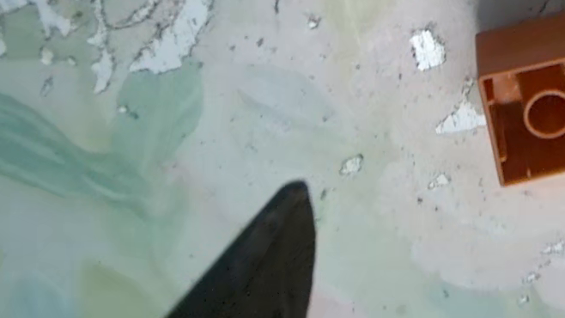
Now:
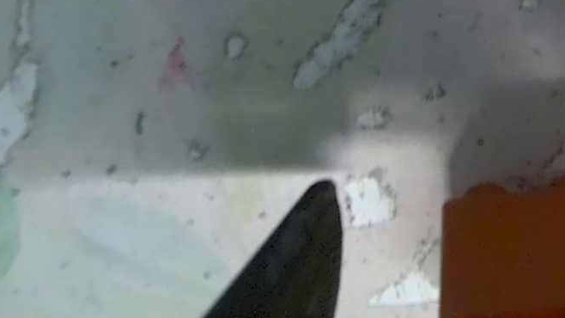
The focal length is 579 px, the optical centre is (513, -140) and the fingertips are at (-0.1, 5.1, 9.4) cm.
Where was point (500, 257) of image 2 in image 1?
[510, 50]
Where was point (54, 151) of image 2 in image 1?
[225, 32]
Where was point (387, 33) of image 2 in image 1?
out of view
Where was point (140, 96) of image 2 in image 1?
out of view
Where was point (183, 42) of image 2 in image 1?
out of view
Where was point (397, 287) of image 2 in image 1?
[453, 117]
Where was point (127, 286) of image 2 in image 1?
[273, 132]
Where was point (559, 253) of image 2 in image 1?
[547, 44]
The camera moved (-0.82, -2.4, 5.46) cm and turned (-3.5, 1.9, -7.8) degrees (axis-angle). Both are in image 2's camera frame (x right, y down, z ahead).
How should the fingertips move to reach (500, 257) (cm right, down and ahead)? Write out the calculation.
Match in image 1: (510, 50)
Lens distortion: small
With the camera's turn undone = (510, 50) rotated by (3.5, -1.9, 7.8) degrees = (468, 8)
Shift in y = 8 - 257 = -249 px
Pixels from centre = 8 - (-140) = 148 px
Depth = (focal length · move down - pixels from centre · move ahead) / shift = (579 · (-2.4) - 148 · 5.46) / (-249) = (-1389.6 - 808.08) / (-249) = -2197.68 / (-249) = 8.8 cm
Right of the camera ≈ -0.2 cm
Down from the camera ≈ 5.6 cm
From the fingertips = (right, down, depth) - fingertips = (-0.2, 5.6, 8.8) - (-0.1, 5.1, 9.4) = (-0.1, 0.5, -0.6) cm
Between the fingers? yes
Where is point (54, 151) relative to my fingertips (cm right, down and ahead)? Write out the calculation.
Match in image 1: (225, 32)
Lens distortion: small
With the camera's turn undone = (225, 32) rotated by (3.5, -1.9, 7.8) degrees = (186, -45)
Shift in y = -45 - 151 = -196 px
Pixels from centre = -45 - (-140) = 95 px
Depth = (focal length · move down - pixels from centre · move ahead) / shift = (579 · (-2.4) - 95 · 5.46) / (-196) = (-1389.6 - 518.7) / (-196) = -1908.3 / (-196) = 9.7 cm
Right of the camera ≈ -7.7 cm
Down from the camera ≈ 4.5 cm
From the fingertips = (right, down, depth) - fingertips = (-7.7, 4.5, 9.7) - (-0.1, 5.1, 9.4) = (-7.6, -0.6, 0.3) cm
Between the fingers? no
